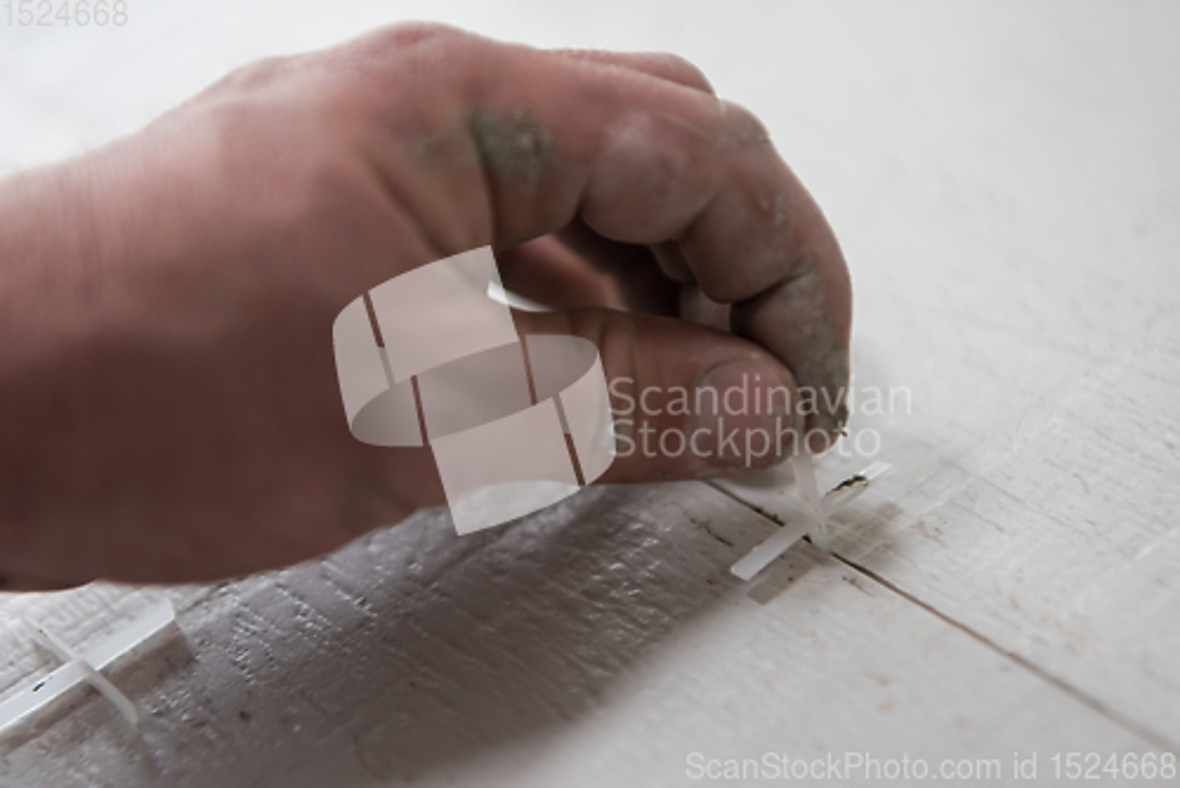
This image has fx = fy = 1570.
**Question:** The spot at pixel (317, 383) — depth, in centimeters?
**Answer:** Roughly 20.7cm

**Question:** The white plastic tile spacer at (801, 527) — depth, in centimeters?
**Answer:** Roughly 24.4cm

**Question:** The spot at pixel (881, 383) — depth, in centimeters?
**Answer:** Roughly 27.6cm

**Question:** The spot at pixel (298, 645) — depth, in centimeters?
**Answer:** Roughly 23.9cm

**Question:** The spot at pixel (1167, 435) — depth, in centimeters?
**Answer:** Roughly 24.9cm

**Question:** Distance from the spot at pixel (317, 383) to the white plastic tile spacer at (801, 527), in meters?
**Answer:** Roughly 0.082m

